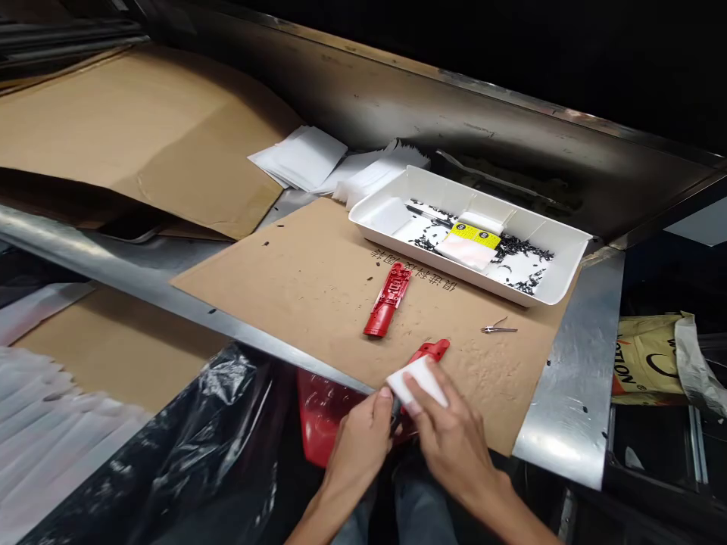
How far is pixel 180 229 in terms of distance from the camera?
1.727 ft

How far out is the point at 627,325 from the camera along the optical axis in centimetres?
56.4

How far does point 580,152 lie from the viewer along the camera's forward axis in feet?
1.06

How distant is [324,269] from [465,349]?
0.937 feet

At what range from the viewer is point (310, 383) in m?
0.62

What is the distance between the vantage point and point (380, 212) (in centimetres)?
43.9

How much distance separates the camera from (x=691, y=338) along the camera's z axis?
15.12 inches

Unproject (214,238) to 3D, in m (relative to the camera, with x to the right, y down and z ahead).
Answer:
(-0.236, -0.076, 0.517)

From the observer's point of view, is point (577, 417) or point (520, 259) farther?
point (520, 259)

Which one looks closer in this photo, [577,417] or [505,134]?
[577,417]

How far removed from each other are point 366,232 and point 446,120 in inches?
12.31

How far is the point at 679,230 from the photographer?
1.026 feet

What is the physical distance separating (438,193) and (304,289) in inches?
13.19

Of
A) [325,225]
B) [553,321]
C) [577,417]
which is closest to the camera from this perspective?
[577,417]

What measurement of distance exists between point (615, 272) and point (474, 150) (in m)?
0.44

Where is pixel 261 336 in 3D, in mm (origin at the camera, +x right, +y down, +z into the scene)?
(-132, 117, 406)

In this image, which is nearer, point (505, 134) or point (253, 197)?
point (505, 134)

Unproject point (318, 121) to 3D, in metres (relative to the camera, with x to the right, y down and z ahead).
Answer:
(-0.092, -0.459, 0.622)

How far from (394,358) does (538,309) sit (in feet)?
0.86

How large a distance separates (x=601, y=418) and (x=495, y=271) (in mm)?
323

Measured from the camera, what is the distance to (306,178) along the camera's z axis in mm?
558

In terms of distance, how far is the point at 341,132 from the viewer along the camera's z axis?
0.63m

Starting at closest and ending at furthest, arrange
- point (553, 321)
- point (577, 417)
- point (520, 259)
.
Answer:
point (577, 417) → point (553, 321) → point (520, 259)
